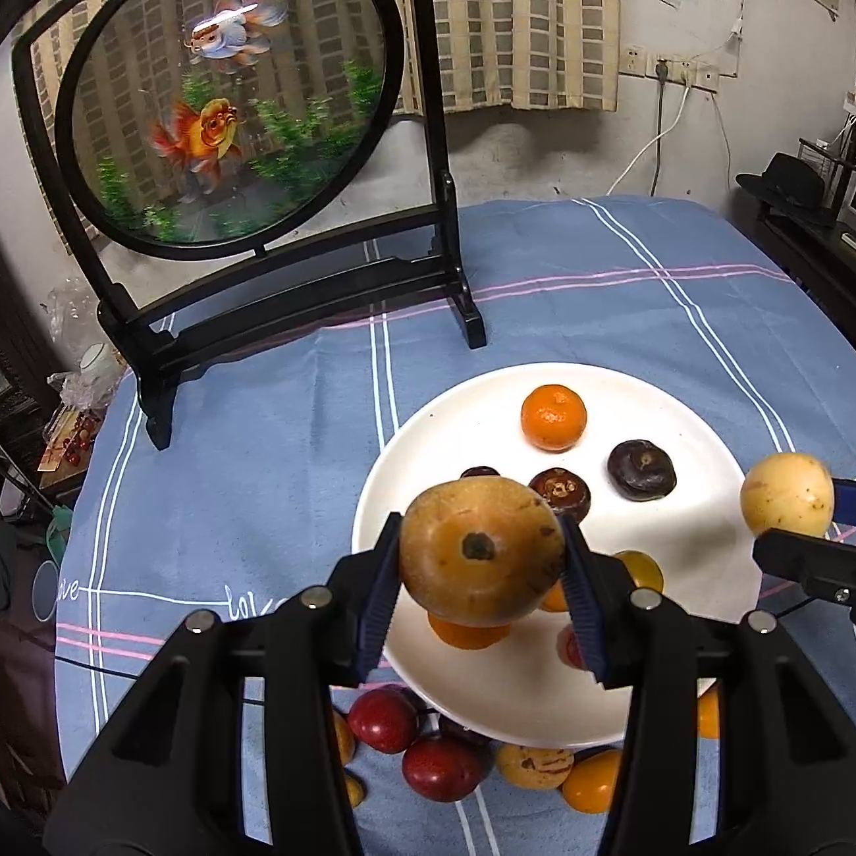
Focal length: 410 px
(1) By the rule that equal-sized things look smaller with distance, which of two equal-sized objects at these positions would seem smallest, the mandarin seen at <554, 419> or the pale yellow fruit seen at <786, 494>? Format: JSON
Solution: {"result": "the mandarin"}
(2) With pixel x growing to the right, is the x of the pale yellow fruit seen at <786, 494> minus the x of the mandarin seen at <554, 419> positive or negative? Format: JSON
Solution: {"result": "positive"}
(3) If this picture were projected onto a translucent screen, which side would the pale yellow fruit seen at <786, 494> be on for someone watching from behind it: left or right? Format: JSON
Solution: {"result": "left"}
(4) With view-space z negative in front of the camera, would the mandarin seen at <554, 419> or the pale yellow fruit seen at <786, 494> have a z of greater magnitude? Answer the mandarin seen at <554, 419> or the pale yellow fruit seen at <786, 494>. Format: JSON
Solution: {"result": "the mandarin"}
